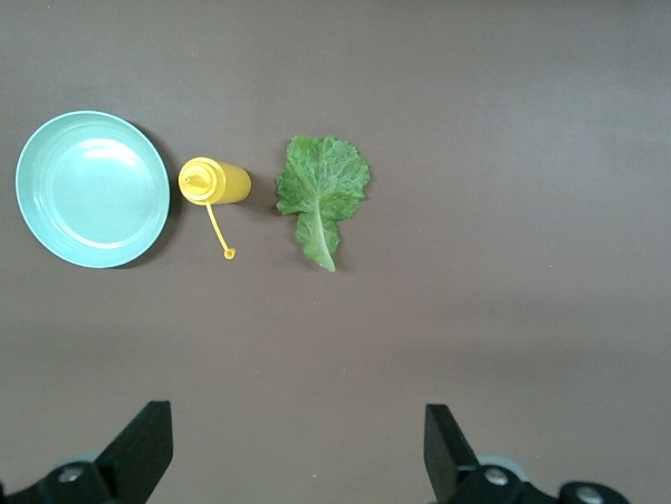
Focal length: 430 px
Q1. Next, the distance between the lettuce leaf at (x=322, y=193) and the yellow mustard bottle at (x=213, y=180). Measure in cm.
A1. approx 16.2 cm

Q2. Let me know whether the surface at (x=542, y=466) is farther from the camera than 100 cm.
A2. nope

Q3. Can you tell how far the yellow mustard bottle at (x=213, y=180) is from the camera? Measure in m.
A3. About 0.421 m from the camera.

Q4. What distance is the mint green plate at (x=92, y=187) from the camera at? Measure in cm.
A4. Roughly 56.5 cm.

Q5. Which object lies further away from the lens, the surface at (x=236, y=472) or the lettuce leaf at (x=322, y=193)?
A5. It's the surface at (x=236, y=472).

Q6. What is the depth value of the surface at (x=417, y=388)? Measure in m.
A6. Estimated at 0.607 m.

